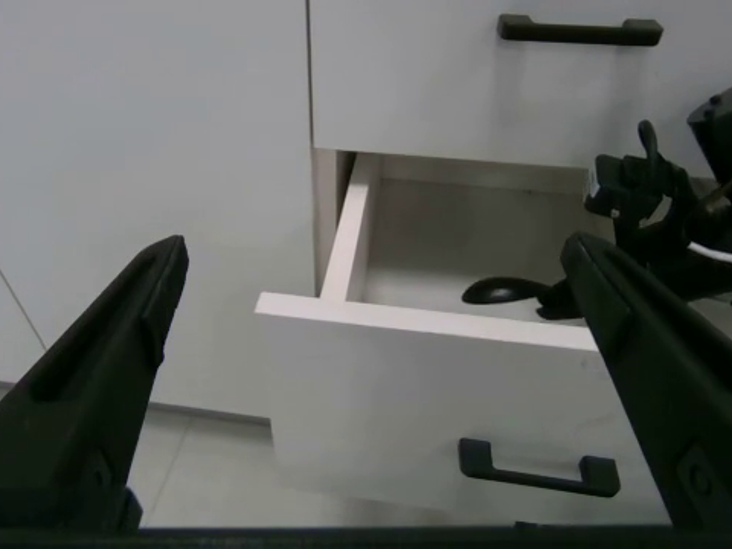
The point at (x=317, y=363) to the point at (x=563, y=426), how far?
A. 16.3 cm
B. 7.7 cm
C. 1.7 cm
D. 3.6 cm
A. 16.3 cm
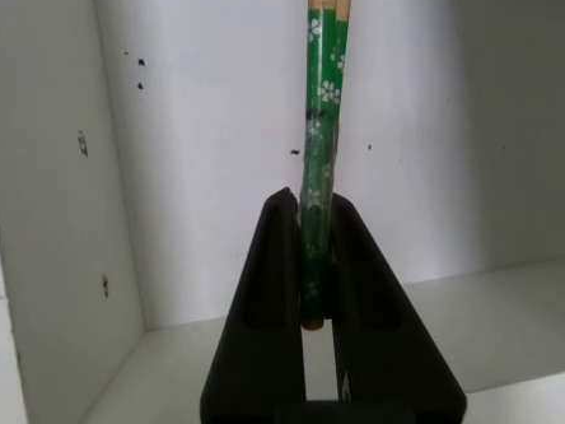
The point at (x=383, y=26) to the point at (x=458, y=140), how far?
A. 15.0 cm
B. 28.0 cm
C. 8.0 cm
C. 8.0 cm
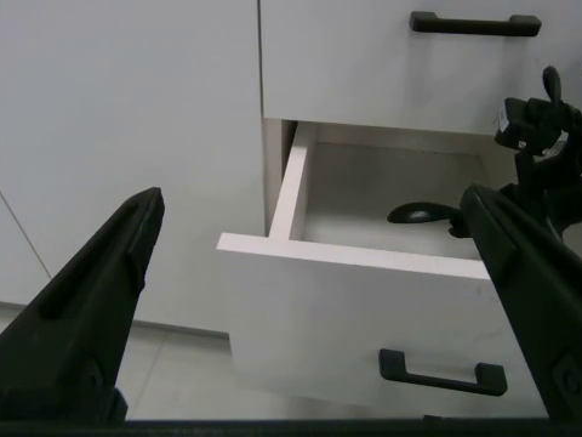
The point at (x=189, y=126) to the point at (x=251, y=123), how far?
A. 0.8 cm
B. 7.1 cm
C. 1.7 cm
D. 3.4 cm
B. 7.1 cm
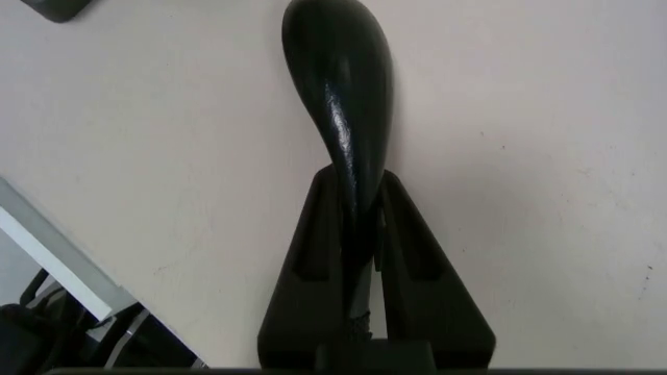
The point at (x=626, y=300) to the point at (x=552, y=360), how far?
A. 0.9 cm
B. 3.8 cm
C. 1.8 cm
B. 3.8 cm
